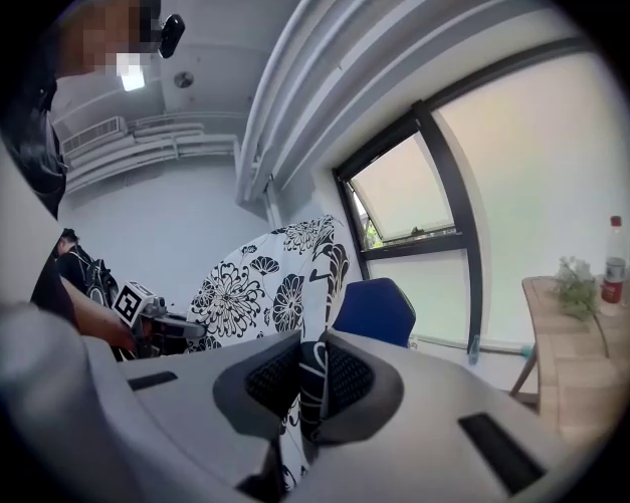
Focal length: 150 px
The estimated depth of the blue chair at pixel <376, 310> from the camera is 67.9 cm.
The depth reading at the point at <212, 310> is 22.8 cm.
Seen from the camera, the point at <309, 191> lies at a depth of 118.0 cm.
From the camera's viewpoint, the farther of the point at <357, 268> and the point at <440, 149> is the point at <357, 268>.
